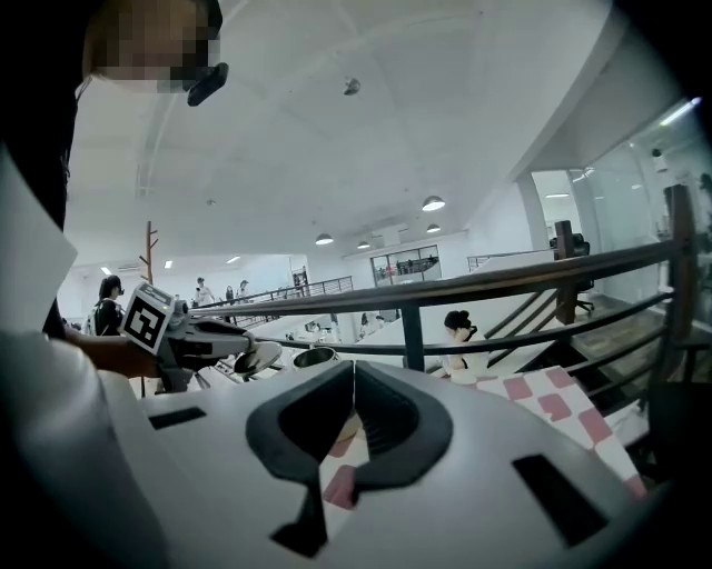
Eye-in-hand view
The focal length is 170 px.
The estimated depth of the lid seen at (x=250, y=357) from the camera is 0.24 metres.
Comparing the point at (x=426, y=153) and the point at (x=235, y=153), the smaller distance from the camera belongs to the point at (x=235, y=153).
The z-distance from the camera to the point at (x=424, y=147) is 2.74 metres.
